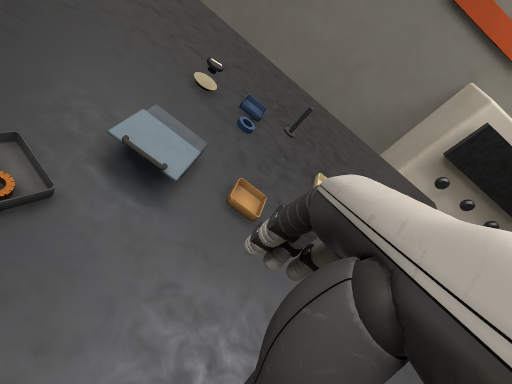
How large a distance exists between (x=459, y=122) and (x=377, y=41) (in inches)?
48.83

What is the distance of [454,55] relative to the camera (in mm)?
3211

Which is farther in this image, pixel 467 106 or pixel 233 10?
pixel 233 10

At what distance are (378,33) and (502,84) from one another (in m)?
1.456

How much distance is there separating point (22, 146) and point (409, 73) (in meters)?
3.816

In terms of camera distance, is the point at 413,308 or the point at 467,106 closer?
the point at 413,308

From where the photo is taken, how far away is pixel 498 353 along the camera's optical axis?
6.2cm

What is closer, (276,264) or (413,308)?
(413,308)

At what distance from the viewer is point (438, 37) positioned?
10.361 feet

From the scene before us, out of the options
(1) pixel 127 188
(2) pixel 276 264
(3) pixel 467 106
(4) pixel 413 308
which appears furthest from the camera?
(3) pixel 467 106

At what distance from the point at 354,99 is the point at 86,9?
3326 mm

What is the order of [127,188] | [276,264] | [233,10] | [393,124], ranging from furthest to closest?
[393,124] > [233,10] > [127,188] > [276,264]

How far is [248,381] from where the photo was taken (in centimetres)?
12.4

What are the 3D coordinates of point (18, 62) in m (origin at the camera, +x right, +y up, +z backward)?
(-0.544, 0.296, -0.683)

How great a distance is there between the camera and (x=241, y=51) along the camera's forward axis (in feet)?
5.135

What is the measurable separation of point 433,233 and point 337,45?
3856 mm

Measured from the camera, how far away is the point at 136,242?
0.591 meters

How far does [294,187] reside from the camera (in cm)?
106.4

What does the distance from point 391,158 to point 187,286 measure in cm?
358.5

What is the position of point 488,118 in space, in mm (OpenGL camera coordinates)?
(2216, 701, -2845)

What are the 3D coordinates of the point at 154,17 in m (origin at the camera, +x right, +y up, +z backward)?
(-0.413, 0.710, -1.214)

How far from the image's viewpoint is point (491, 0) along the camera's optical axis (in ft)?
9.315

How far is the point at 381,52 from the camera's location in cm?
336.5
